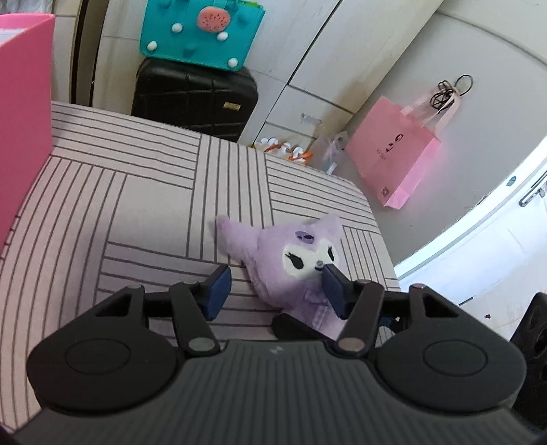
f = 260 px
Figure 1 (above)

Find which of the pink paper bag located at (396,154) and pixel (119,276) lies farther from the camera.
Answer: pink paper bag located at (396,154)
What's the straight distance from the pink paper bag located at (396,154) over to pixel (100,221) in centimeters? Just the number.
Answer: 75.9
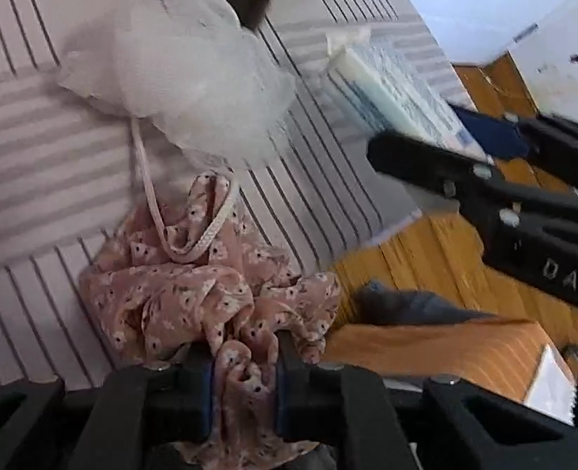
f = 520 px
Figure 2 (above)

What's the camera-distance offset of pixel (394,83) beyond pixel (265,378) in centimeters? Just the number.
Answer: 7.4
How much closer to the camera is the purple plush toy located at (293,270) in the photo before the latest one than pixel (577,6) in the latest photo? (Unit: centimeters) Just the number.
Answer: 122.7
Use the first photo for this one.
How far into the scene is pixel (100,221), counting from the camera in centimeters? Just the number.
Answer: 14.0
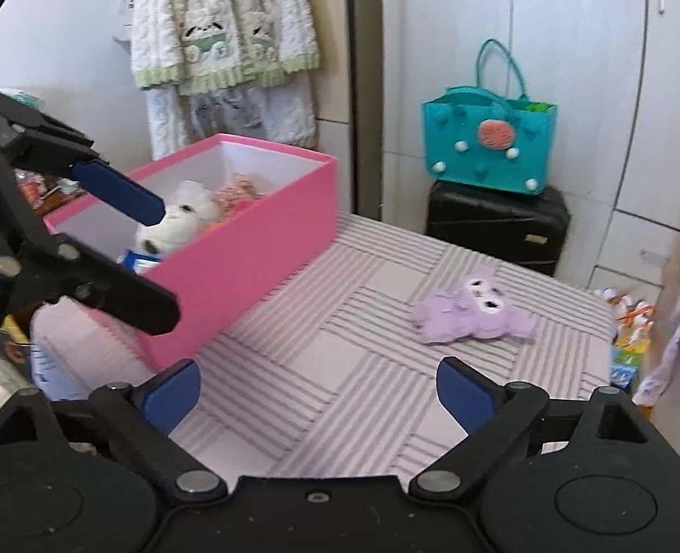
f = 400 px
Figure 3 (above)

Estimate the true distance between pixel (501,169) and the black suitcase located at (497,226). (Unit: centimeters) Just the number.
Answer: 13.2
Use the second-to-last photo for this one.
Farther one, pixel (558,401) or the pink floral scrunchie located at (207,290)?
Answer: pixel (558,401)
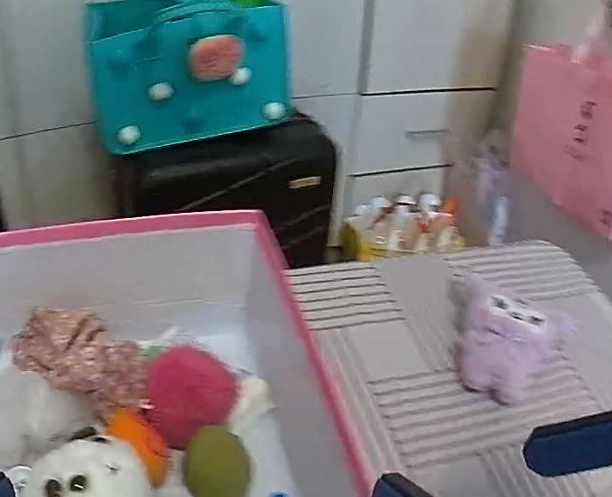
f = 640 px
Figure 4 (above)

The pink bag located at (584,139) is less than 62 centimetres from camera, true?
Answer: No
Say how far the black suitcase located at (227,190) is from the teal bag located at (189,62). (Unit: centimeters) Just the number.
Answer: 20.6
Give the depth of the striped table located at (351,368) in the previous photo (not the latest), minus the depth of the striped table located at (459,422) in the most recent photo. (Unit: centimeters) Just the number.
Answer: -8.1
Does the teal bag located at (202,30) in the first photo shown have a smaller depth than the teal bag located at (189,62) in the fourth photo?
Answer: Yes
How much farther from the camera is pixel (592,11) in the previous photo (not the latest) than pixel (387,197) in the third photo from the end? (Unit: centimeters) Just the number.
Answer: 39.5
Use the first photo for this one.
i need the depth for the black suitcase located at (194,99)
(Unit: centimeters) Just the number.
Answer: 61.0
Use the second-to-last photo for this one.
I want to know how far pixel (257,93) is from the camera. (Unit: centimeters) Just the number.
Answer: 125.4
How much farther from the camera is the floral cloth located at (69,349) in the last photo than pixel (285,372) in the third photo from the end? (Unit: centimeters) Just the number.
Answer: 24.9
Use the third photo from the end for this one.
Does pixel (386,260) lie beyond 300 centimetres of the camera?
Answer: No
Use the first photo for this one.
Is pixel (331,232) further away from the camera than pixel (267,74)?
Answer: No
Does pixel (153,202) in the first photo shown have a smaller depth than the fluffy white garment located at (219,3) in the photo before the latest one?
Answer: Yes
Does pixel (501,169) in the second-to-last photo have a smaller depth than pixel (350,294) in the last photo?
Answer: No
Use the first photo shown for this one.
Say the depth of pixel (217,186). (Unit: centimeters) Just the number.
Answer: 21.0
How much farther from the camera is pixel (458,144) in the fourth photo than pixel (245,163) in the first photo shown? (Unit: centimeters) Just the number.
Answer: 116.6
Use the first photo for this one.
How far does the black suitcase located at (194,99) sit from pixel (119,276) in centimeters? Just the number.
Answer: 59.9
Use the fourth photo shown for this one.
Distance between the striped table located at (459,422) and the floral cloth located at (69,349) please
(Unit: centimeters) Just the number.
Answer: 26.9
